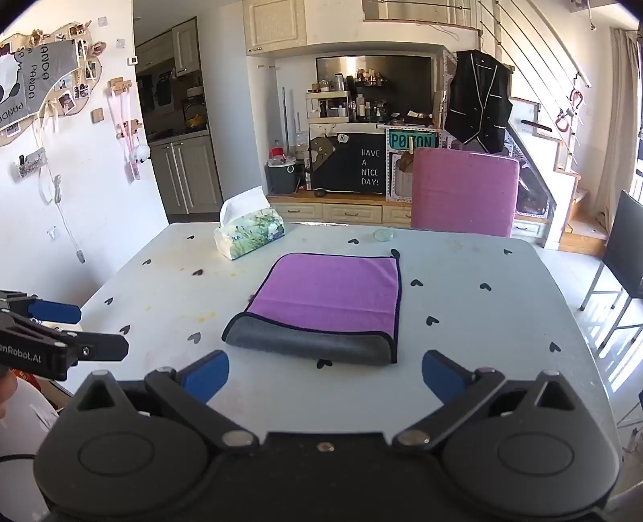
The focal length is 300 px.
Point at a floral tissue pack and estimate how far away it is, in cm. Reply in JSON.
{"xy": [248, 225], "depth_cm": 74.2}
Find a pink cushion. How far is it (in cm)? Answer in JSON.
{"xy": [463, 191], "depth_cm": 179.9}
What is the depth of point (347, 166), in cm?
221.9
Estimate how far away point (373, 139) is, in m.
2.03
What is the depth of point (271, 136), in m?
2.38
